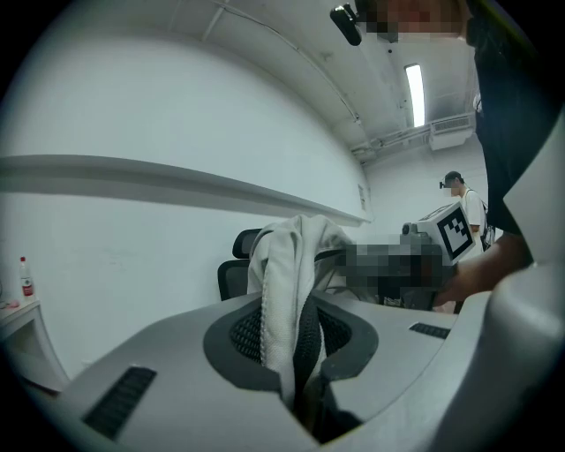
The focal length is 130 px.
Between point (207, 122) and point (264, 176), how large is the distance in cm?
50.2

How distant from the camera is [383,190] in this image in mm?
2716

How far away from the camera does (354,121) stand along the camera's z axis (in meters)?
1.658

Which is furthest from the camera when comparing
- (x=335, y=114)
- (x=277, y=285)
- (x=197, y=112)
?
(x=335, y=114)

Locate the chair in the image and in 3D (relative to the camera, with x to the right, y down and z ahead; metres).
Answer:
(232,277), at (-0.275, 0.286, 0.676)

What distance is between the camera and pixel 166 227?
57.3cm

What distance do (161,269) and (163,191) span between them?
1.379 ft

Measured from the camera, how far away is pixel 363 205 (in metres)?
2.502

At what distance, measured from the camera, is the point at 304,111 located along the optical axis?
1411 millimetres

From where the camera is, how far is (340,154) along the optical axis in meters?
1.990

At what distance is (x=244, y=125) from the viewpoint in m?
0.797

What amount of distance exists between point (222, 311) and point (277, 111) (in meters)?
1.520

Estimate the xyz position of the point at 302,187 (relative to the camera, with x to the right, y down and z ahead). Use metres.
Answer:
(0.171, -0.336, 1.144)

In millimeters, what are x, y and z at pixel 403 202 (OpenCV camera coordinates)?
(2684, -514, 2366)

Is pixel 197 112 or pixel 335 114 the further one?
pixel 335 114

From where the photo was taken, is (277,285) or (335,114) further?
(335,114)

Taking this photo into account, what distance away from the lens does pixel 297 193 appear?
3.564 ft

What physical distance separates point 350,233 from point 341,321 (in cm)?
237.6

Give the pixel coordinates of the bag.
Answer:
[285, 264]
